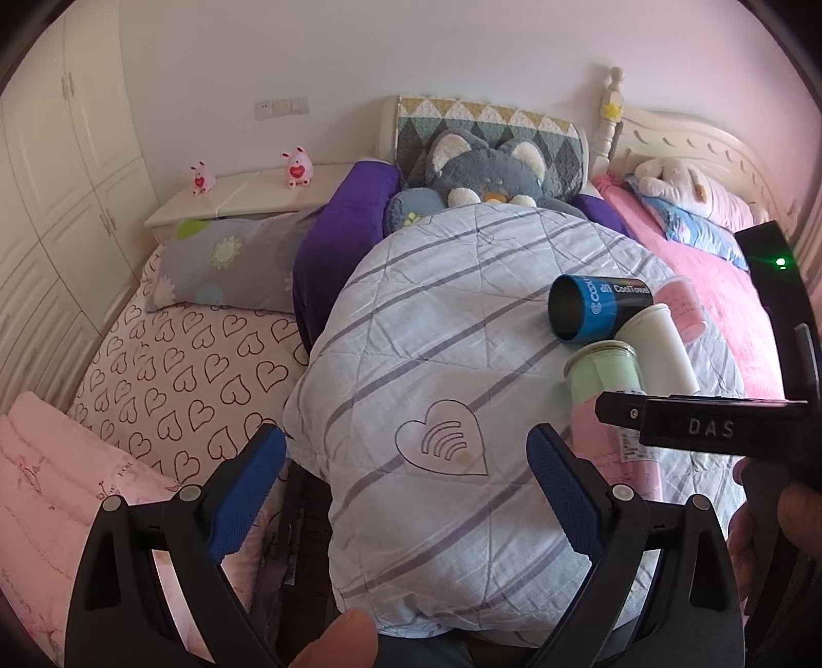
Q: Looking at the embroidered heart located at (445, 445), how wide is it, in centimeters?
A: 6.5 centimeters
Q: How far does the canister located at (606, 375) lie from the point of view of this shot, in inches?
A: 7.6 inches
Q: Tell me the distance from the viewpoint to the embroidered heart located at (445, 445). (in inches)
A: 8.7 inches
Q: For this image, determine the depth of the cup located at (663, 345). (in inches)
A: 8.7 inches
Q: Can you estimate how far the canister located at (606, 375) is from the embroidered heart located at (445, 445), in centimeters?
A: 13.0 centimeters
